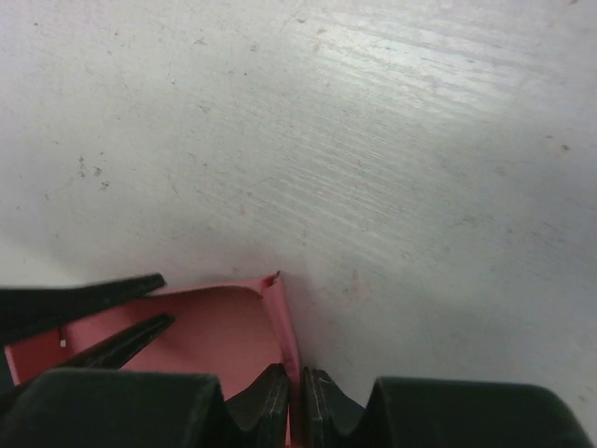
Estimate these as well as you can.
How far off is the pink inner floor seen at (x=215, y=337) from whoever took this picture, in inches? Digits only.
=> 6.0
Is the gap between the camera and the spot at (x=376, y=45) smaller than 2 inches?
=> no
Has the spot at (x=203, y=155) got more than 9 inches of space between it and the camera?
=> no
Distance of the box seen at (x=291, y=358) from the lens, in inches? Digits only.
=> 5.1
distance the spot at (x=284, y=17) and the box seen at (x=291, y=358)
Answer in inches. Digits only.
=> 4.5
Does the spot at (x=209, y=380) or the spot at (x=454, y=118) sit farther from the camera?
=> spot at (x=454, y=118)
